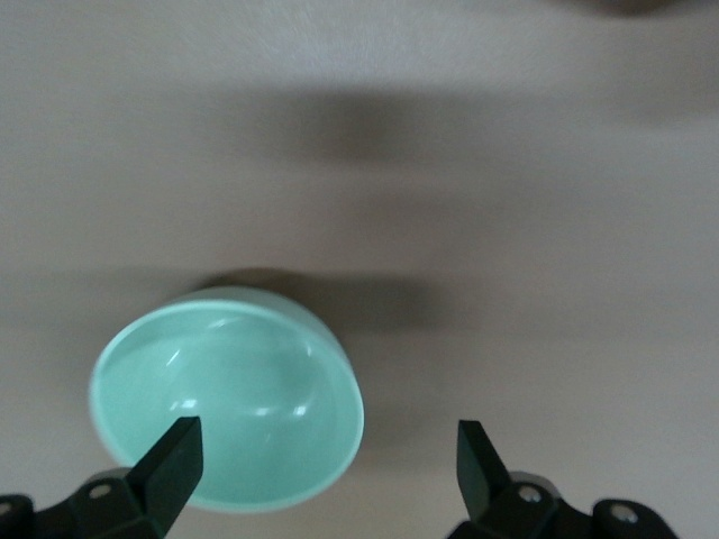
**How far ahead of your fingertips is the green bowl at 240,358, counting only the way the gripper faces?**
~0.105 m

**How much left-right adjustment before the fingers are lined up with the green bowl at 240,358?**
0.063 m left

